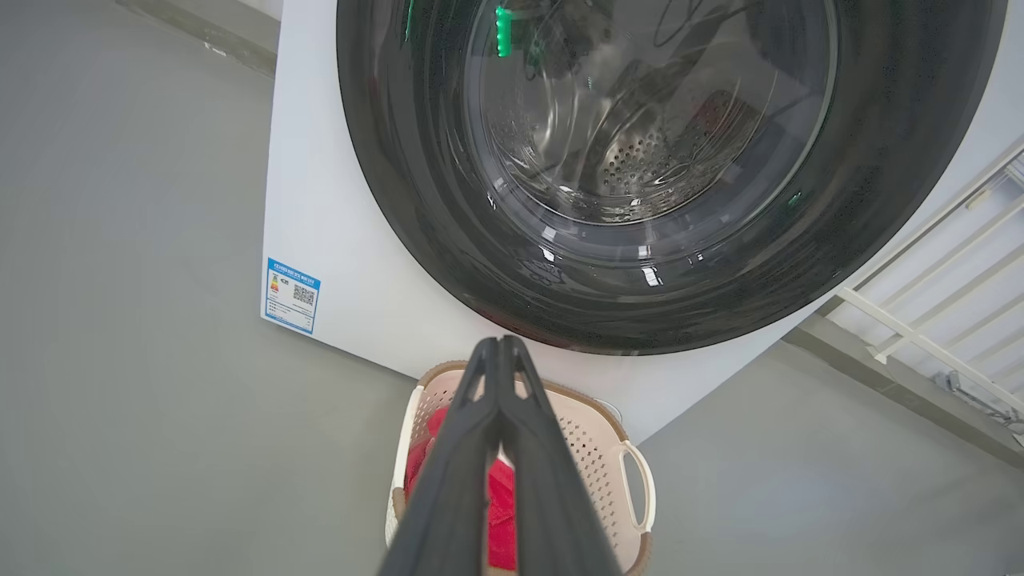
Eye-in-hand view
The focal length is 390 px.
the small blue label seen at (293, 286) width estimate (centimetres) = 6.8
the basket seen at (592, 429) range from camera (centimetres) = 52.1
